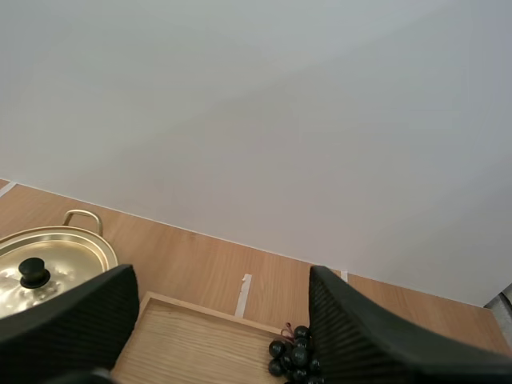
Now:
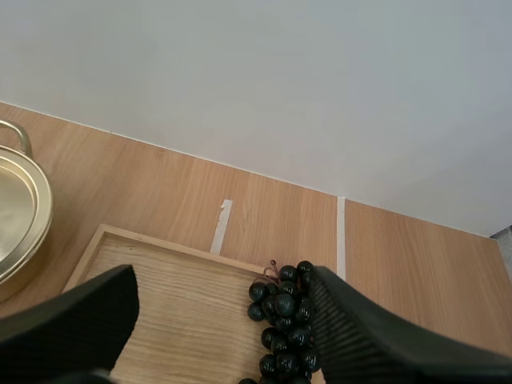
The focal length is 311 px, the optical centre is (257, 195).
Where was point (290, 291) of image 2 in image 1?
[303, 346]
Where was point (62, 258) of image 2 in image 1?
hidden
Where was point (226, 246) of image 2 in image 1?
[247, 312]
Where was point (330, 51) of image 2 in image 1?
[323, 159]
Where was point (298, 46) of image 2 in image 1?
[300, 156]
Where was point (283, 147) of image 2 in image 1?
[292, 229]
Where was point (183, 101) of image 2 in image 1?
[215, 195]
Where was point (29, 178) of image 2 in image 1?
[101, 252]
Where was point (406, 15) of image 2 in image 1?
[371, 136]
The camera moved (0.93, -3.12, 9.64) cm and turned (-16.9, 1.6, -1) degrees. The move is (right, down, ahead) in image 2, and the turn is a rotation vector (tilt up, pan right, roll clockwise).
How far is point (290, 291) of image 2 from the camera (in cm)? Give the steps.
Match in image 1: (303, 346)
Lens distortion: small
With the camera's turn undone = (303, 346) rotated by (16.9, -1.6, 1) degrees = (289, 245)
Parallax in y = 245 − 291 = -46 px
Pixels from centre = 245 − 195 = 50 px
Depth = (focal length × move down − pixels from centre × move ahead) ÷ parallax = (311 × (-3.12) − 50 × 9.64) ÷ (-46) = (-970.32 − 482) ÷ (-46) = -1452.32 ÷ (-46) = 31.6 cm
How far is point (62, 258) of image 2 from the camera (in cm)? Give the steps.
Match in image 1: hidden, so can't triangulate
Estimated depth ≈ 33.4 cm
